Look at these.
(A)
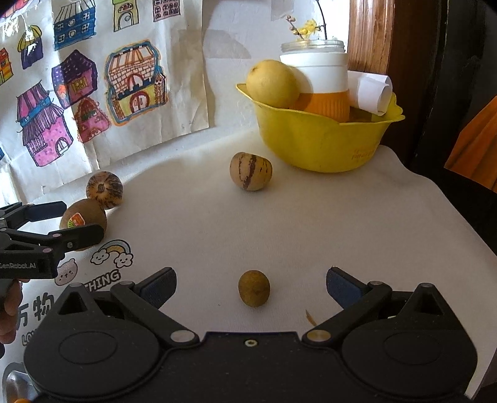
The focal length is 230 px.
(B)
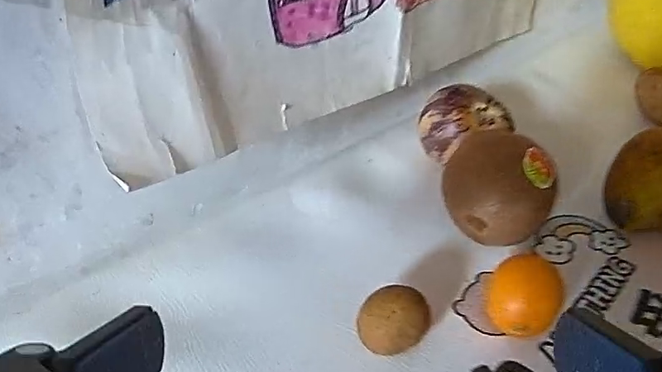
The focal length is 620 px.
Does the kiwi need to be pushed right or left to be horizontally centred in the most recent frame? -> Left.
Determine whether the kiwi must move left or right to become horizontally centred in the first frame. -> Right.
